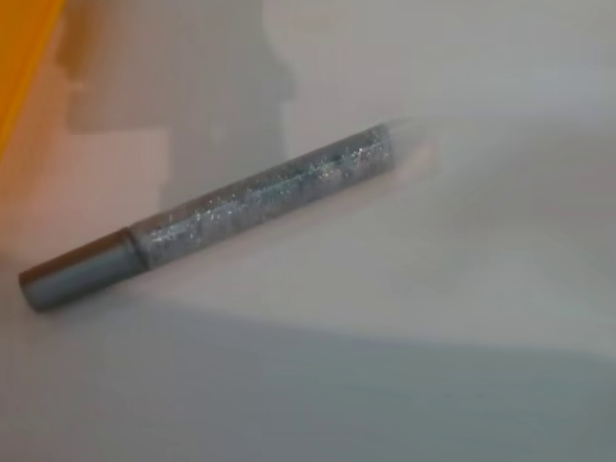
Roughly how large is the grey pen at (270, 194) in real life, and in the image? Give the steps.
Actual size ~ 12.4 cm
Edges: (23, 294), (422, 133)
Size in the image = sqrt((422 - 23)**2 + (294 - 133)**2) = 430 px
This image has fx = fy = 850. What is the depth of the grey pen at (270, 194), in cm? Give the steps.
Distance = focal length * actual size / size in the image = 850 * 12.4 / 430 = 24.5 cm
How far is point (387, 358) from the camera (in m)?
0.235
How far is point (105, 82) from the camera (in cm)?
28.2
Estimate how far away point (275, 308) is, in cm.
24.3
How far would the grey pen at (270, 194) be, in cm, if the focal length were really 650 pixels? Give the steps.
Distance = focal length * actual size / size in the image = 650 * 12.4 / 430 = 18.7 cm
